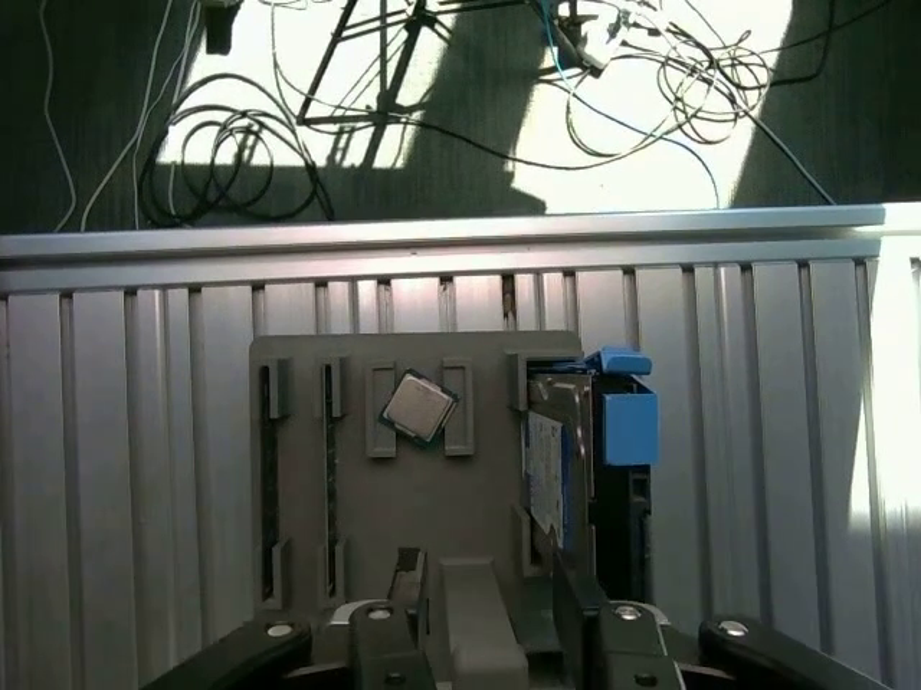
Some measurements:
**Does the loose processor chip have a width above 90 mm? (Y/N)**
N

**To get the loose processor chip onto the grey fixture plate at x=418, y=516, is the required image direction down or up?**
down

